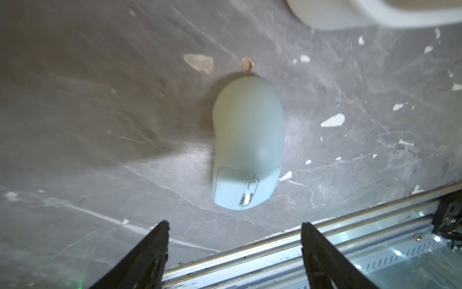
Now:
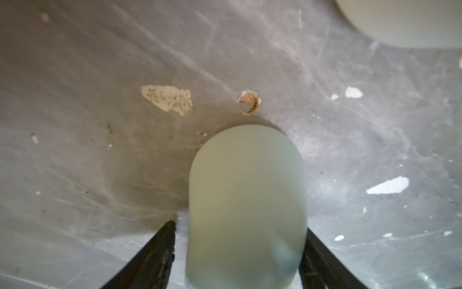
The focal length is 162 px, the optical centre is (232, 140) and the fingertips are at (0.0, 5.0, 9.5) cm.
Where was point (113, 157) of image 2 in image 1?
[163, 103]
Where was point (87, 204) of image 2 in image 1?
[141, 140]
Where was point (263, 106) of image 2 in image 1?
[255, 67]
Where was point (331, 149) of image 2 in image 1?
[296, 95]
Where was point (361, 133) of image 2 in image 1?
[312, 84]
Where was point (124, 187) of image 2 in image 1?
[167, 126]
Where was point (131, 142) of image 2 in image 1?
[175, 92]
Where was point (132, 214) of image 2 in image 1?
[172, 147]
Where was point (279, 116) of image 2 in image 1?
[264, 73]
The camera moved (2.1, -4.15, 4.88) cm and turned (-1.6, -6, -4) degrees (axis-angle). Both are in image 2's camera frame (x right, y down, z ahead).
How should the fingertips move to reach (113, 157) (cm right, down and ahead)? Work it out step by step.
Match in image 1: (163, 103)
Lens distortion: small
With the camera's turn undone = (163, 103) rotated by (1.6, 6, 4) degrees = (185, 96)
Shift in x = 185 − 113 = 72 px
Pixels from centre = 185 − 232 = -47 px
Depth = (focal length × move right − pixels from centre × move ahead) ÷ shift = (162 × 2.1 − (-47) × 4.88) ÷ 72 = (340.2 − (-229.36)) ÷ 72 = 569.56 ÷ 72 = 7.9 cm
Right of the camera = (x − centre x) × depth ÷ focal length = (113 − 232) × 7.9 ÷ 162 = -5.8 cm
Down from the camera = (y − centre y) × depth ÷ focal length = (157 − 140) × 7.9 ÷ 162 = 0.8 cm
Offset = (right, down, depth) − fingertips = (-5.8, 0.8, 7.9) − (0.0, 5.0, 9.5) = (-5.8, -4.2, -1.6) cm
If I closed now, would that point be between the fingertips? no
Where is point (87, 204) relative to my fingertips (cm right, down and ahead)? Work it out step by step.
Match in image 1: (141, 140)
Lens distortion: small
With the camera's turn undone = (141, 140) rotated by (1.6, 6, 4) degrees = (162, 130)
Shift in x = 162 − 87 = 75 px
Pixels from centre = 162 − 232 = -70 px
Depth = (focal length × move right − pixels from centre × move ahead) ÷ shift = (162 × 2.1 − (-70) × 4.88) ÷ 75 = (340.2 − (-341.6)) ÷ 75 = 681.8 ÷ 75 = 9.1 cm
Right of the camera ≈ -8.2 cm
Down from the camera ≈ 3.4 cm
Offset = (right, down, depth) − fingertips = (-8.2, 3.4, 9.1) − (0.0, 5.0, 9.5) = (-8.2, -1.6, -0.4) cm
If I closed now, would that point be between the fingertips? no
